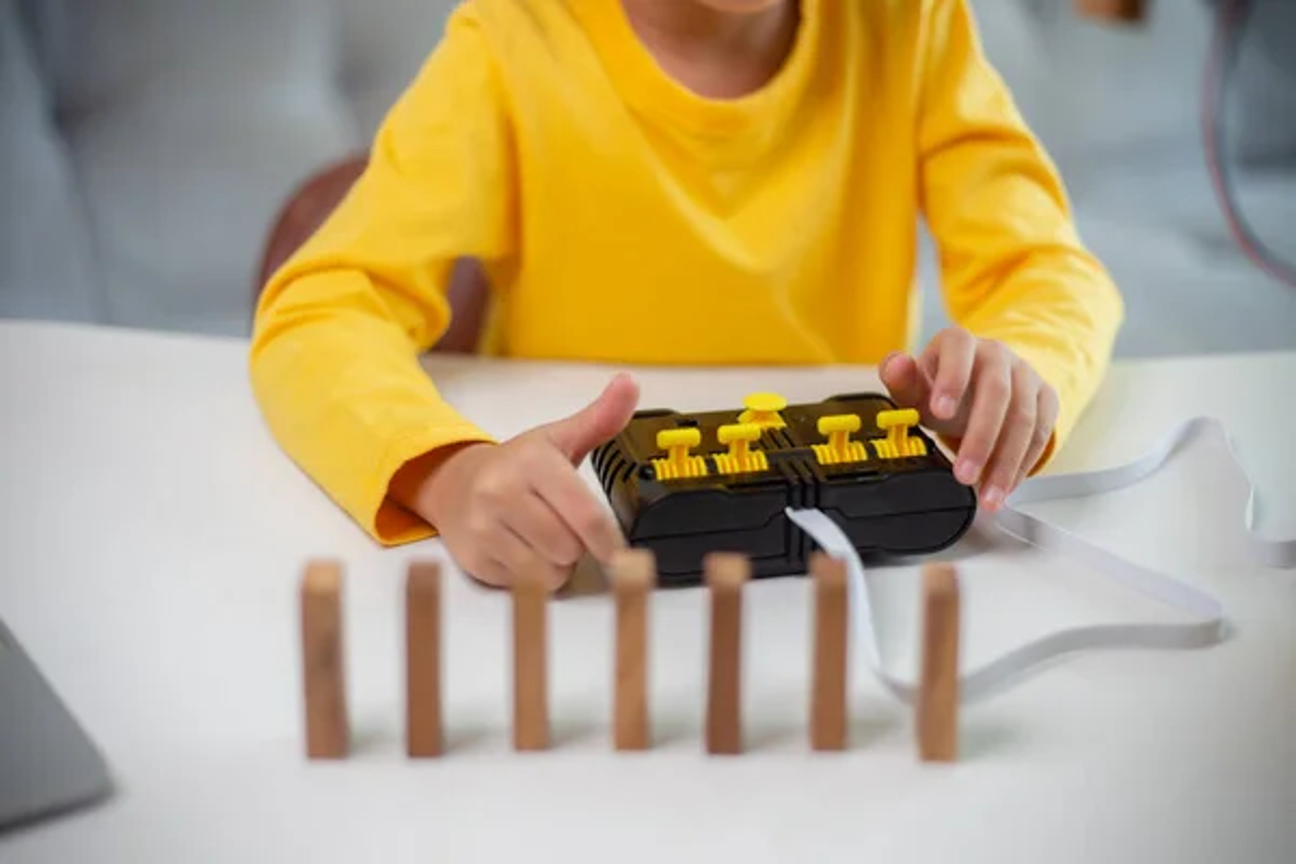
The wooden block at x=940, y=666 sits 902 millimeters from the camera.
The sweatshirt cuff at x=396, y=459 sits 1088 millimeters from the camera.
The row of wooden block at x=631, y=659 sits 902 millimeters from the camera.
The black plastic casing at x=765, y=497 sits 1021 millimeters from the camera.
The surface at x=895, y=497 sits 1048 millimeters from the camera.
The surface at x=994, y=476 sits 1099 millimeters from the camera.
